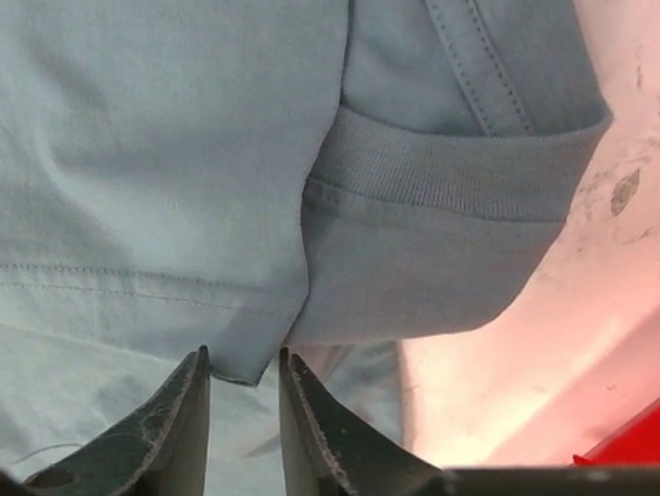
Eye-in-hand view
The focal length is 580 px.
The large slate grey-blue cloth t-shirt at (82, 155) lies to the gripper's left.
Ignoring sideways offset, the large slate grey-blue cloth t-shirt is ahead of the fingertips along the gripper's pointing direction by 6.4 cm.
